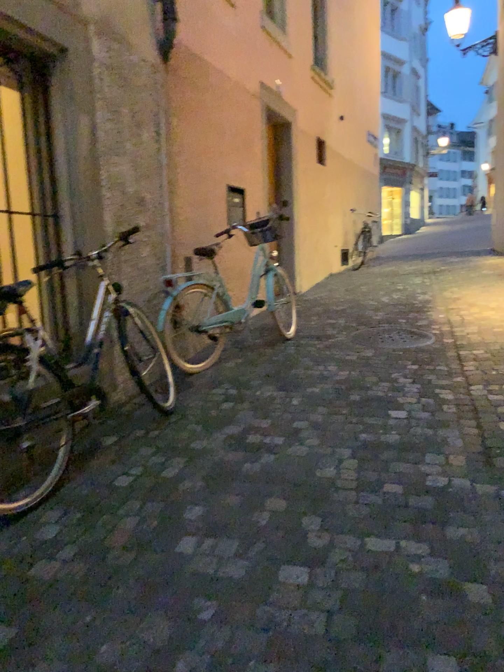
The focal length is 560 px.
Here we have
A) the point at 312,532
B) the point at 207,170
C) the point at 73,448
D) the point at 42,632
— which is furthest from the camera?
the point at 207,170

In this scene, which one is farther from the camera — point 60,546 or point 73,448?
point 73,448

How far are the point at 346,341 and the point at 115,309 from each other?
7.13ft

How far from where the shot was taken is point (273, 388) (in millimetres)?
3559

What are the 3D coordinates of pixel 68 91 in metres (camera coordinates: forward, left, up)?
(3.03, 0.99, 1.29)

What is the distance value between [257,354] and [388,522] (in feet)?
7.91

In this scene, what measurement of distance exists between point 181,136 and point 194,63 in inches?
26.0

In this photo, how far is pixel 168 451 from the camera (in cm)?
280

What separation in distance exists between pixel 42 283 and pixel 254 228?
2.22 metres

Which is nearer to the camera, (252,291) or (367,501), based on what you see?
(367,501)

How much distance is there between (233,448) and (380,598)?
3.89 feet

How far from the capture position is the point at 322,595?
1.72 metres

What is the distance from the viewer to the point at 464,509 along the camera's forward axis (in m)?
2.12

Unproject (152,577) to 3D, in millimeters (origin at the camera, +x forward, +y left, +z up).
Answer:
(1864, 330, -833)

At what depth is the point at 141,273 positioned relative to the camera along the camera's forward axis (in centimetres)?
374

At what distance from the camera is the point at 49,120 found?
2.95 meters

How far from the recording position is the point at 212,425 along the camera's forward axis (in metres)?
3.05

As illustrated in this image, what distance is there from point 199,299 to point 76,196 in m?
1.29

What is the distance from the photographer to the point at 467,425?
113 inches

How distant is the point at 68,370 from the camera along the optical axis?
3.06 metres

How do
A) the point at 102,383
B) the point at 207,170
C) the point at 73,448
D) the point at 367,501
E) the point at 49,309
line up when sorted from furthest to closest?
the point at 207,170
the point at 102,383
the point at 49,309
the point at 73,448
the point at 367,501

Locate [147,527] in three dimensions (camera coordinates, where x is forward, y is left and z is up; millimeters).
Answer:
(2152, 401, -769)

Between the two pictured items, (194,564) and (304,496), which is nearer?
(194,564)
